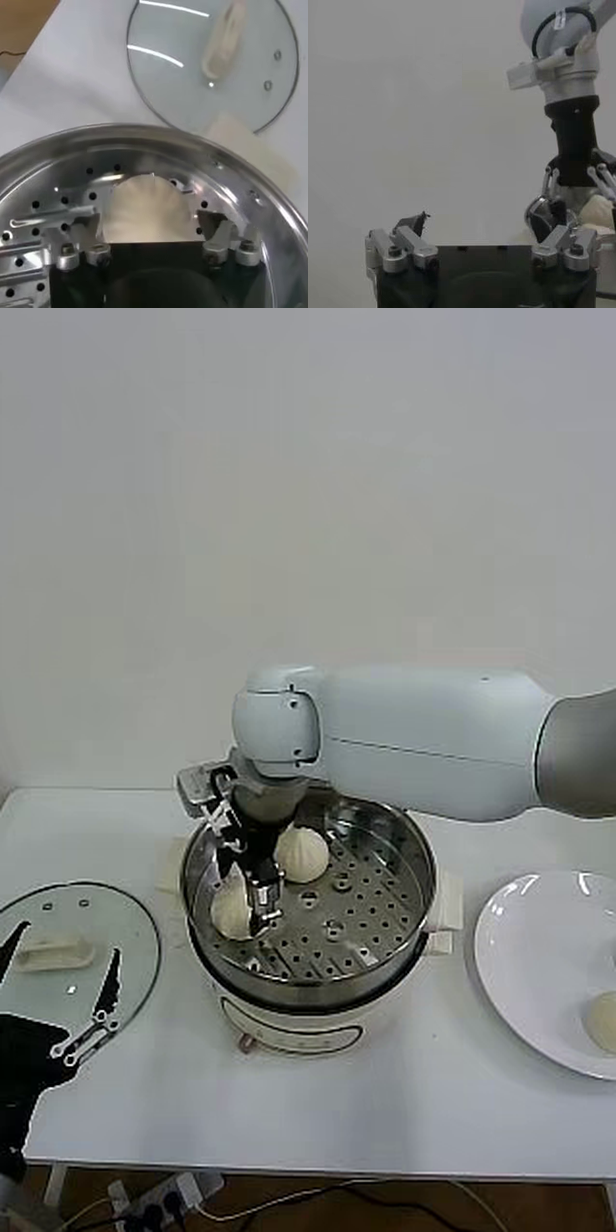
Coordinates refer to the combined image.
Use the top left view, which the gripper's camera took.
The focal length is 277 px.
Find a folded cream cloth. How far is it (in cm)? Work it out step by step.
Position in the image: (249, 151)
Edges: (213, 123), (296, 181)
Size in pixels = √((296 - 213)² + (181 - 123)²) = 101 px
True size ≈ 16.1 cm
Distance from the camera = focal length × true size / size in pixels = 277 × 16.1 / 101 = 44.2 cm
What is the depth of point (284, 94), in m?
0.446
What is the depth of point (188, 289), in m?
0.123
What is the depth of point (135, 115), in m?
0.404
